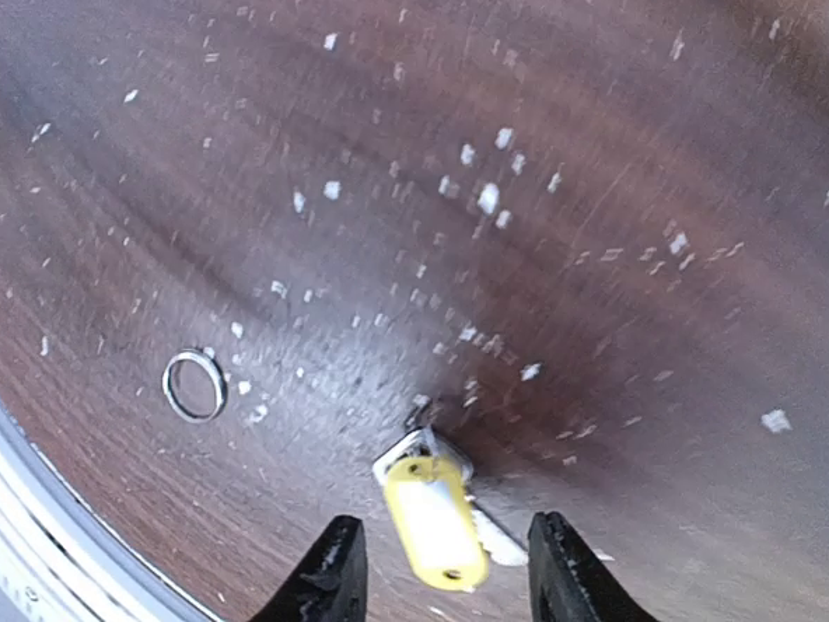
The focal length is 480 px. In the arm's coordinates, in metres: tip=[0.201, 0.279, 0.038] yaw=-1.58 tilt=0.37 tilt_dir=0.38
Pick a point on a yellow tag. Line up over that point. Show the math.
Yellow tag: pixel (425, 495)
Where the gripper would land: (459, 486)
Error right in the image ≈ -0.008 m
Error up in the image ≈ -0.002 m
Image right, in the arm's axes = (cos(yaw), sin(yaw)) = (cos(-1.58), sin(-1.58)) = (-0.009, -1.000)
Image up, in the arm's axes = (-sin(yaw), cos(yaw)) = (1.000, -0.009)
Move = error right · image right + error up · image up = -0.008 · (-0.009, -1.000) + (-0.002) · (1.000, -0.009) = (-0.002, 0.008) m
Goal = tip + move = (0.201, 0.279) + (-0.002, 0.008) = (0.199, 0.287) m
Length of the move = √((-0.002)² + 0.008²) = 0.008 m
Lined up to begin with (within 0.02 m)? 0.008 < 0.02, so yes
